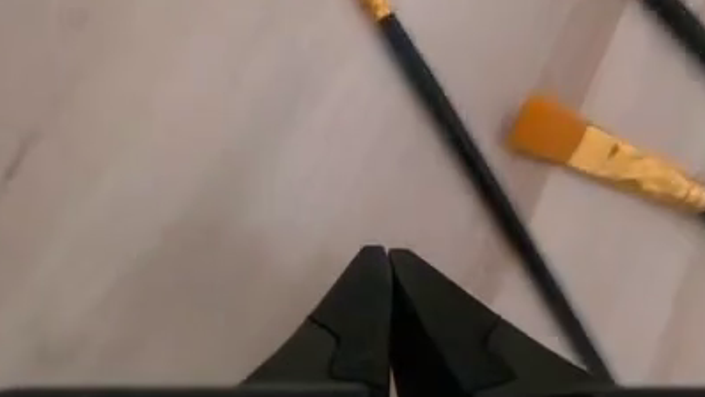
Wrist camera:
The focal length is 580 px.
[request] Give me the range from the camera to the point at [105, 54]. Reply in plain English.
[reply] About 4.8 inches from the camera.
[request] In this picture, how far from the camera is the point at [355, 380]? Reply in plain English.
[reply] Around 2.4 inches.
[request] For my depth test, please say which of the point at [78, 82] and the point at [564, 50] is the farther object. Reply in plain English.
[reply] The more distant is the point at [564, 50].
